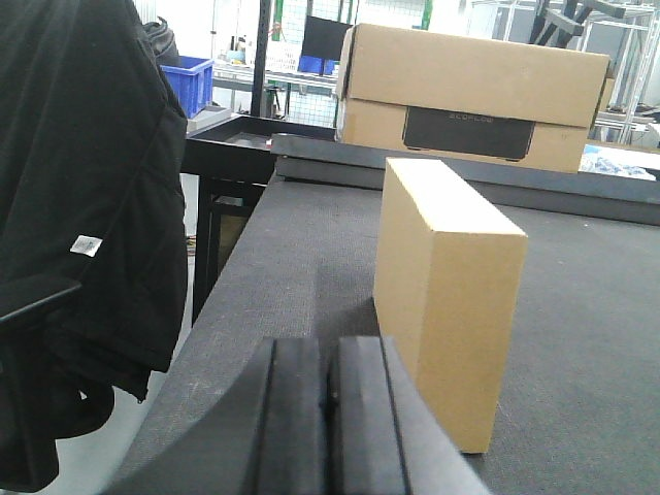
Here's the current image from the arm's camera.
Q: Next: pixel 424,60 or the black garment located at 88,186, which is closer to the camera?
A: black garment located at 88,186
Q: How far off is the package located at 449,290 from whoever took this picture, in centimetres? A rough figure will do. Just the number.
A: 29
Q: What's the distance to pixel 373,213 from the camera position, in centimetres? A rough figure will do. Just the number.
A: 84
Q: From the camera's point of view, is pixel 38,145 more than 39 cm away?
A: yep
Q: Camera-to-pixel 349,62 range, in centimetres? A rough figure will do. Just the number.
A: 94
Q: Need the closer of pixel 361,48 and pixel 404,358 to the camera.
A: pixel 404,358
